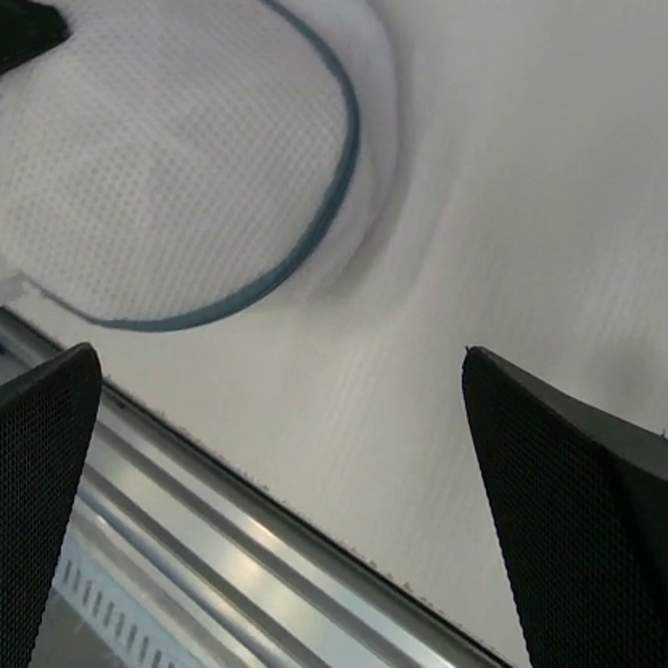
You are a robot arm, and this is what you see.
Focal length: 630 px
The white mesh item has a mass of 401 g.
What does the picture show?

A white mesh item with blue-grey trim lies on a pale surface beside metal rails, with black gripper fingers at the edges.

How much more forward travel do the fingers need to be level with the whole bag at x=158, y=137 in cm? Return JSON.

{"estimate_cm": 11.2}

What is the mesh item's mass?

The mesh item's mass is 401 g.

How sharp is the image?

Somewhat soft and grainy

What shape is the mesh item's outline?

Rounded, with a curved edge

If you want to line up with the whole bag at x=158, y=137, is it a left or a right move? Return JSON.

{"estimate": "left"}

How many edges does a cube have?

Twelve edges

